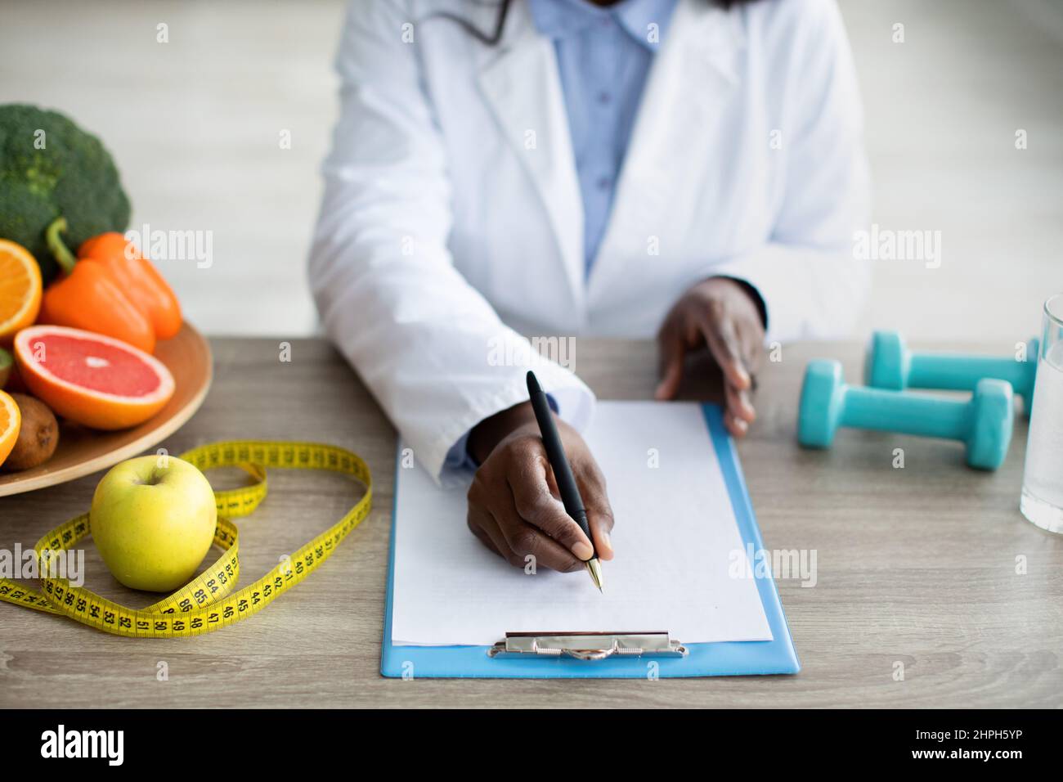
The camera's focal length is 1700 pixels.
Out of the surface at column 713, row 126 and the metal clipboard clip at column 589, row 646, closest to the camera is the metal clipboard clip at column 589, row 646.
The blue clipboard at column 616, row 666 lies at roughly 0.940 metres from the camera.
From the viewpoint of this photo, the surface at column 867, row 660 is 0.947 metres away.
